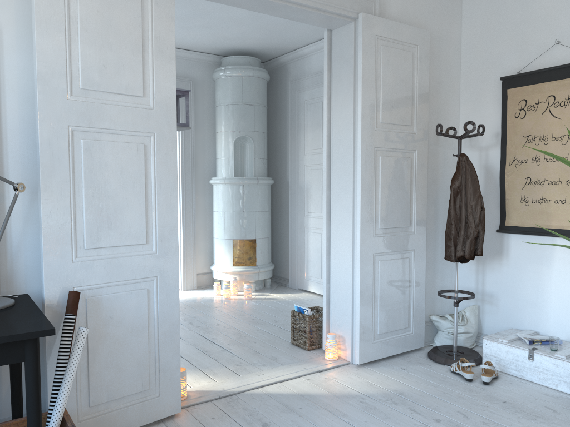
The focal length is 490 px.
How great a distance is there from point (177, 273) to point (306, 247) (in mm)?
3294

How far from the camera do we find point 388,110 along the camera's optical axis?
336 centimetres

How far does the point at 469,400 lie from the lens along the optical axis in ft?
9.29

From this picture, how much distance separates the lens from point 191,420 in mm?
2581

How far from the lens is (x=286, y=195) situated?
614 centimetres

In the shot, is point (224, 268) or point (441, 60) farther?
point (224, 268)

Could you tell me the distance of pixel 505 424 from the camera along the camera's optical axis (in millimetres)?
2536

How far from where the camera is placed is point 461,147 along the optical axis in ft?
11.2

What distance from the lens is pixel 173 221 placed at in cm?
254

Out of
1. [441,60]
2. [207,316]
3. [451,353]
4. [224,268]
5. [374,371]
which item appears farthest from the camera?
[224,268]

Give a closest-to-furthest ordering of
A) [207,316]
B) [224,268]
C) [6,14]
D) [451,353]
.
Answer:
[6,14]
[451,353]
[207,316]
[224,268]

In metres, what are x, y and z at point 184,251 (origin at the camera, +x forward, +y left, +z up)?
(5.86, 1.19, -0.34)

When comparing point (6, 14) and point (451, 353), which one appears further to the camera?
point (451, 353)

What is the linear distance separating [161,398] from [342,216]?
1667 mm

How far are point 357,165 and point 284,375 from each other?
146 cm

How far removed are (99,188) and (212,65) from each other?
4107mm

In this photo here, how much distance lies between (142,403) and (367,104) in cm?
224

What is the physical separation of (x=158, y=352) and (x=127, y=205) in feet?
2.54

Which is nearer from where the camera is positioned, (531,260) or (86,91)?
(86,91)

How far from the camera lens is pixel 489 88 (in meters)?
3.71

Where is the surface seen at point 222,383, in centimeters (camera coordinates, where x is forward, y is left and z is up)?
(305, 38, -99)

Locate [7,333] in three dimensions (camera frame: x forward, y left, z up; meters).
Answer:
(1.55, 0.87, -0.35)

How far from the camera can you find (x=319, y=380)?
312 centimetres
